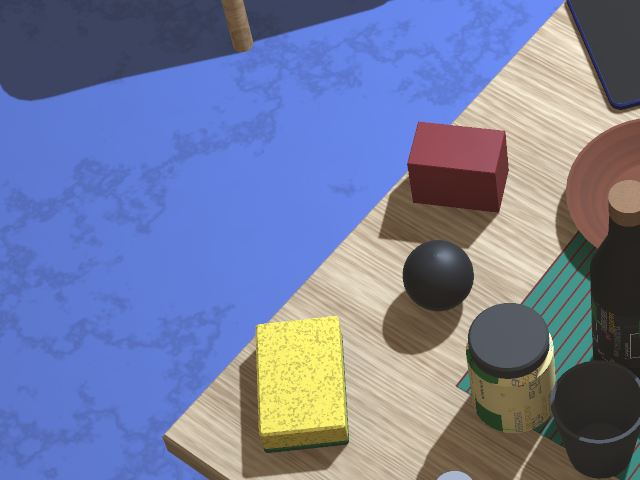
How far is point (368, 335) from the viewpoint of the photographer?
1687 mm

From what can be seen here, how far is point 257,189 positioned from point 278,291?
0.533 ft

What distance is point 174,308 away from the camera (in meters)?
2.462

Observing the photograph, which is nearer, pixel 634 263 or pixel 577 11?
pixel 634 263

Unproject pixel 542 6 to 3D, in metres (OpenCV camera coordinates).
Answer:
(0.298, -0.313, 2.666)

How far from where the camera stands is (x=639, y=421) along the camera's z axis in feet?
4.981

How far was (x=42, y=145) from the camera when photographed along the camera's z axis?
2640 millimetres

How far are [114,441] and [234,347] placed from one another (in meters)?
0.185

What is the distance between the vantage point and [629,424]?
5.181ft

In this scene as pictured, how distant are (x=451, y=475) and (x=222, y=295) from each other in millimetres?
1061

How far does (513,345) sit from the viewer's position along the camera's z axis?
1.545 m

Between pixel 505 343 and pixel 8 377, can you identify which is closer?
pixel 505 343

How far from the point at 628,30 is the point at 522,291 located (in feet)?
0.972

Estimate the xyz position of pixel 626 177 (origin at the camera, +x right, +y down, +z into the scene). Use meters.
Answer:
(0.268, -0.055, 1.741)

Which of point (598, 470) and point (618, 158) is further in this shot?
point (618, 158)

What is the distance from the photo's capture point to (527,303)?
1.684 m

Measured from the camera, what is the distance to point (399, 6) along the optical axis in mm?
2700
